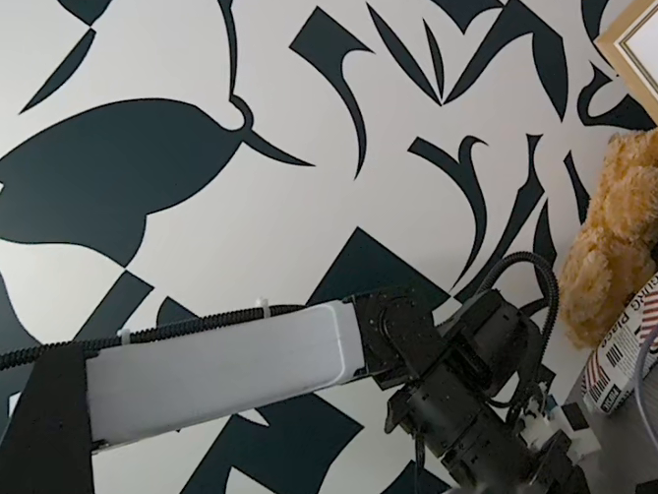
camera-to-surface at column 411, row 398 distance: 53.8 centimetres
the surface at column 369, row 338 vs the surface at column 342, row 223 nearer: The surface at column 369, row 338
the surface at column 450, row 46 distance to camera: 75.7 centimetres
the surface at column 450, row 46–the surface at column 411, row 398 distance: 40.3 centimetres
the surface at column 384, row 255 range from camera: 77.0 centimetres
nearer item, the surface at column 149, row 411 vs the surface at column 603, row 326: The surface at column 149, row 411
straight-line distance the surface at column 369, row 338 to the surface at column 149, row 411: 15.0 centimetres
